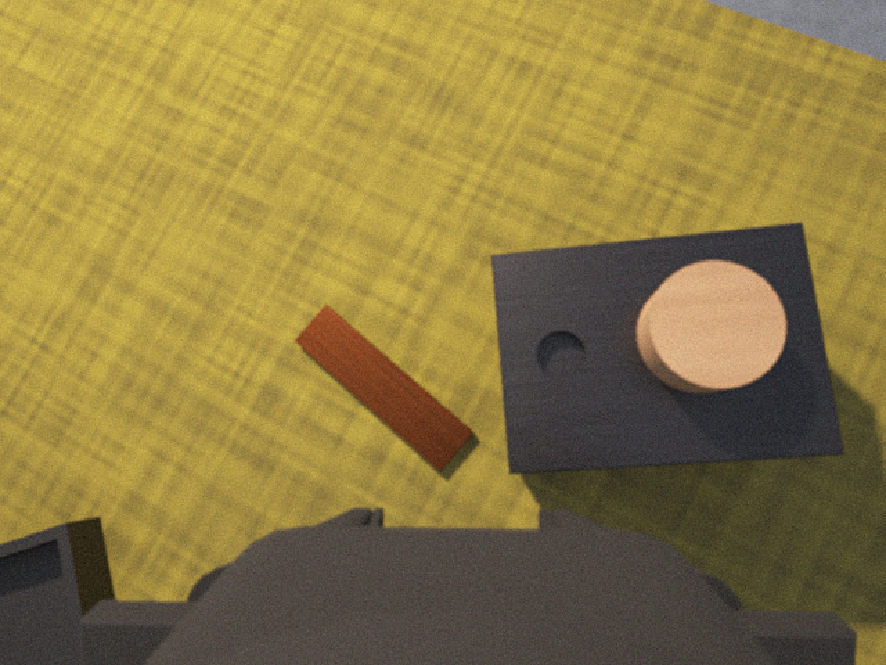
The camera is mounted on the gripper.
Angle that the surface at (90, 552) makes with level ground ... 90°
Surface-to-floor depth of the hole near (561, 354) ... 0.4 centimetres
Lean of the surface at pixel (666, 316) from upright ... 90°
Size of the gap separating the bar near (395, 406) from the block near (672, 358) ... 1.2 centimetres
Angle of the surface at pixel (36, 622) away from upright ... 90°
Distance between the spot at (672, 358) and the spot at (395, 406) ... 9.5 centimetres
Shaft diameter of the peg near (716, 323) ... 2.7 centimetres
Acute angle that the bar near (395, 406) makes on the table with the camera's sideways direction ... 41°
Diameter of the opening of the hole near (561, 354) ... 1.2 centimetres
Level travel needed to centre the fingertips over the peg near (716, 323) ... 7.0 centimetres
